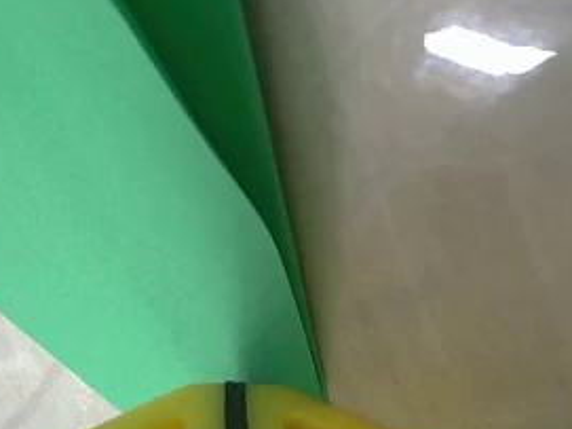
<question>I want to know how far point 486,220 is from the camera. Report lengths in centimetres. Digits only.</question>
<answer>5.8</answer>
<question>Which object has the greater depth, point 406,392 or point 20,277?</question>
<answer>point 20,277</answer>
<question>Looking at this photo, what's the depth of point 58,392 (centimetres)? Digits only.</question>
<answer>15.8</answer>
<question>What depth would a depth sensor at the camera report for point 28,237 (centimetres)? Digits only.</question>
<answer>12.1</answer>
<question>Give the depth of point 26,322 relative to the camera. Report lengths in centimetres. Digits only.</question>
<answer>14.4</answer>
<question>distance camera point 49,299
Report lengths in centimetres. Digits only.</question>
<answer>12.8</answer>
